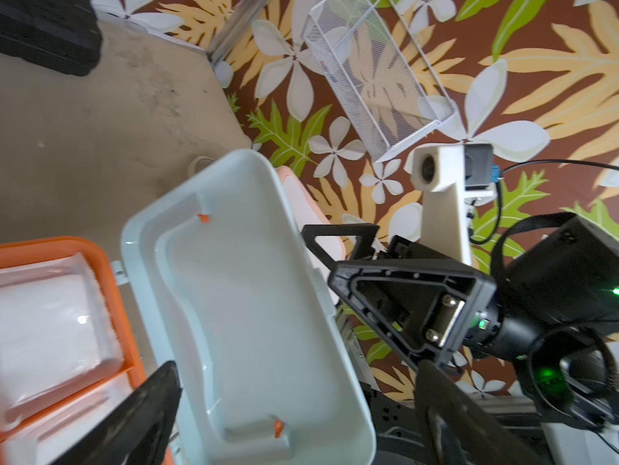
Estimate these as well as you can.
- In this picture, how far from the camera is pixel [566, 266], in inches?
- Around 7.3 in.
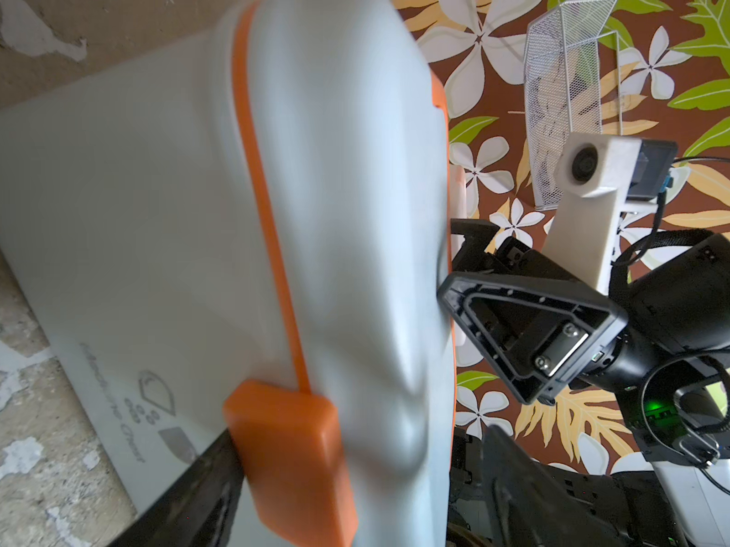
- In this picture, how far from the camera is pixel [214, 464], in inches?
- Around 3.0 in.
